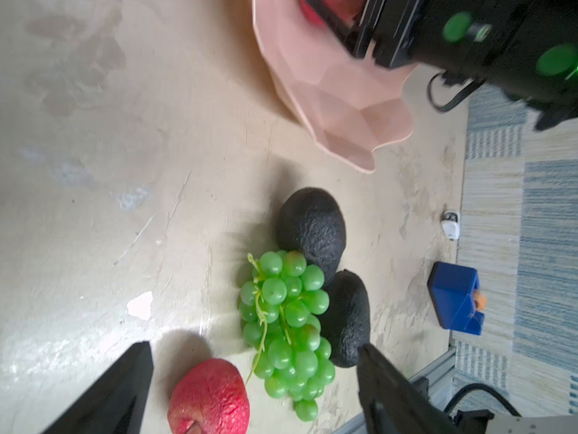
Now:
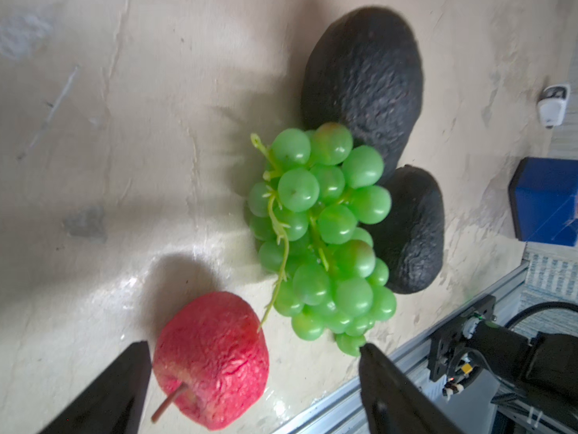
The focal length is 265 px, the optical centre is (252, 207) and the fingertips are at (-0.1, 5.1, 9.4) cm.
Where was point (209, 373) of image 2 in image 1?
[215, 412]
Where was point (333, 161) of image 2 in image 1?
[295, 274]
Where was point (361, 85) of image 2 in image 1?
[311, 232]
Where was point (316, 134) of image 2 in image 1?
[286, 257]
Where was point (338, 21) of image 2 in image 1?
[299, 193]
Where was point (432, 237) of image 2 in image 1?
[360, 324]
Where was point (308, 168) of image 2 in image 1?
[280, 277]
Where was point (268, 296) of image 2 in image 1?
[249, 363]
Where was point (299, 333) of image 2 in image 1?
[269, 392]
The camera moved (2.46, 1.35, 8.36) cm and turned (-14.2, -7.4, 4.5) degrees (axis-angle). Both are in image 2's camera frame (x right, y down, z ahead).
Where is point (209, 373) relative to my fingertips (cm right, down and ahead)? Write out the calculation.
In image 1: (215, 412)
Lens distortion: small
Corrected for the turn = (215, 412) rotated by (14.2, 7.4, -4.5) degrees = (264, 322)
Parallax in x = 264 - 209 = 55 px
Pixels from centre = 264 - 252 = 12 px
Depth = (focal length * move right - pixels from centre * move ahead) / parallax = (265 * 2.46 - 12 * 8.36) / 55 = (651.9 - 100.32) / 55 = 551.58 / 55 = 10.0 cm
Right of the camera ≈ -1.6 cm
Down from the camera ≈ 5.8 cm
From the fingertips = (right, down, depth) - fingertips = (-1.6, 5.8, 10.0) - (-0.1, 5.1, 9.4) = (-1.5, 0.7, 0.6) cm
Would the fingertips close on that exact spot? yes
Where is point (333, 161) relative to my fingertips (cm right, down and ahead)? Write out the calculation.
In image 1: (295, 274)
Lens distortion: small, but non-square pixels can throw off triangulation
Depth ≈ 12.4 cm
Right of the camera ≈ 3.8 cm
Down from the camera ≈ -2.0 cm
From the fingertips = (right, down, depth) - fingertips = (3.8, -2.0, 12.4) - (-0.1, 5.1, 9.4) = (3.9, -7.1, 3.0) cm
Would the fingertips close on that exact spot? no
